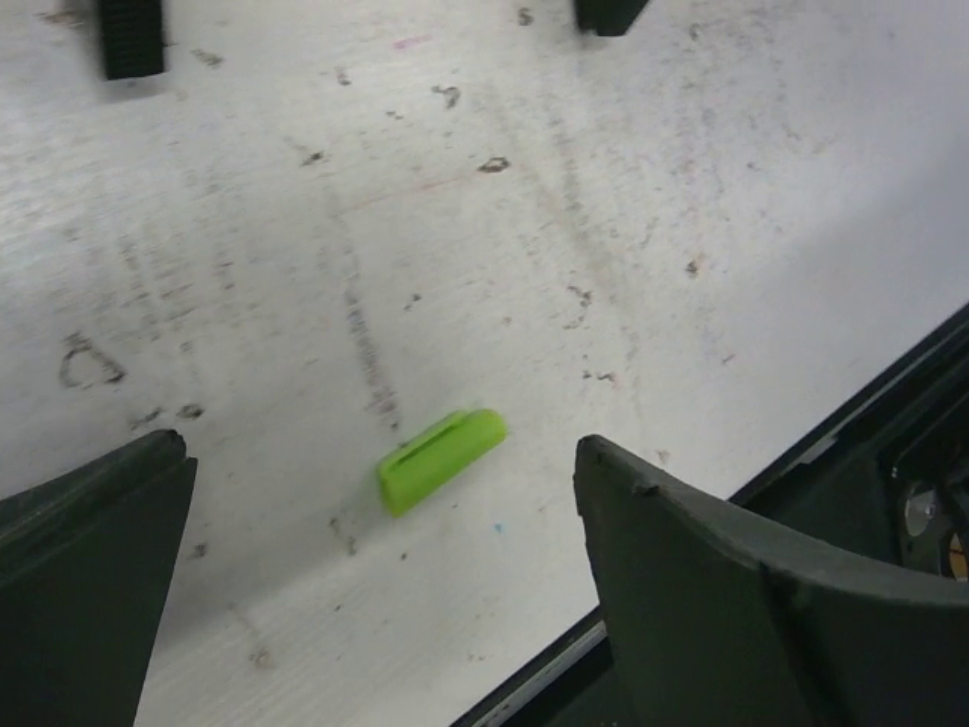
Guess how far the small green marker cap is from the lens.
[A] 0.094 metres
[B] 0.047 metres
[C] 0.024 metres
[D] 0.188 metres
[D]
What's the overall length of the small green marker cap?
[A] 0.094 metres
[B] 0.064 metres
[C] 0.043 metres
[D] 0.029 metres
[C]
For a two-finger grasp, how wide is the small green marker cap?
0.016 metres
